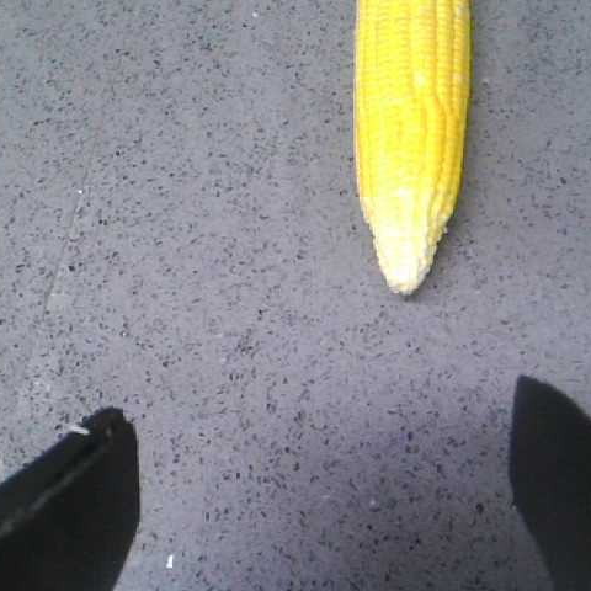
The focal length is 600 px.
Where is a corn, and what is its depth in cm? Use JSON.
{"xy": [411, 42], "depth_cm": 24.8}
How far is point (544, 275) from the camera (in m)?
0.25
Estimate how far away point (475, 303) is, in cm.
24.7
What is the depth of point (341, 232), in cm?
26.3
